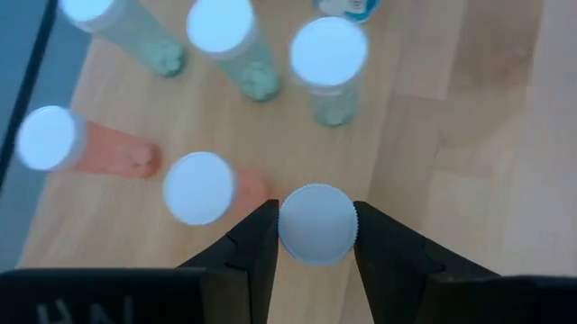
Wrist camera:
To fit around the smooth white cap at 50,139, the fingers should spread 2.6 centimetres.
The distance from the camera to the bottle at 117,19 comes out to 12.5 centimetres.
